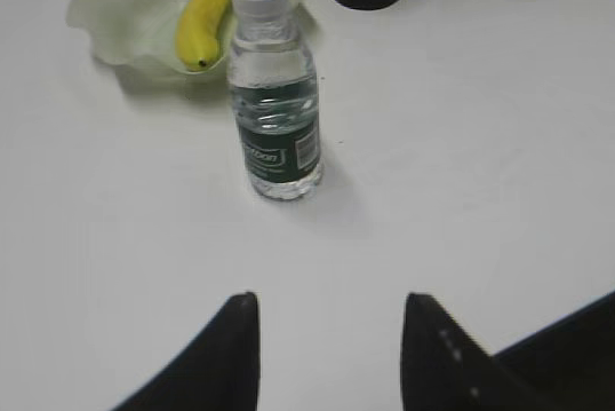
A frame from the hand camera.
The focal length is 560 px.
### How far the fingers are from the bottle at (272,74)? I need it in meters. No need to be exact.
0.23

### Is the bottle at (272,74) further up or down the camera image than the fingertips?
up

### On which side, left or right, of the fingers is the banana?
left

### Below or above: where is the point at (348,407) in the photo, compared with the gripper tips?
below

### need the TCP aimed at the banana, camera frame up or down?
up

